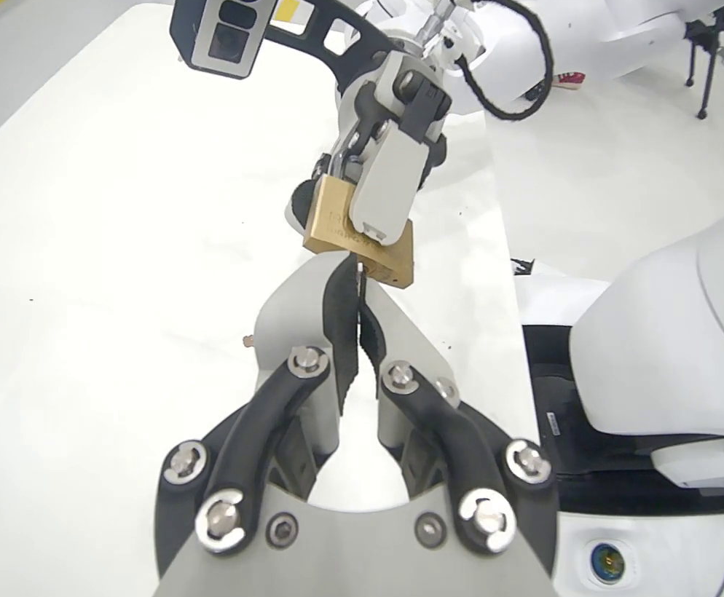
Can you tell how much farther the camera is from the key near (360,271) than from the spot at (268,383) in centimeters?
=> ~4.3 centimeters
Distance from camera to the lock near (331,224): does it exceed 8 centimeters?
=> yes
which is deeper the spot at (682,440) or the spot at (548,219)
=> the spot at (548,219)
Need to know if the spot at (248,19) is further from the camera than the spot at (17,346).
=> no
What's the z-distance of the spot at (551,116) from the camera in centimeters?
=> ~183.2 centimeters
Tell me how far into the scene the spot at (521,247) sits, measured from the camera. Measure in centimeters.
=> ~130.4 centimeters
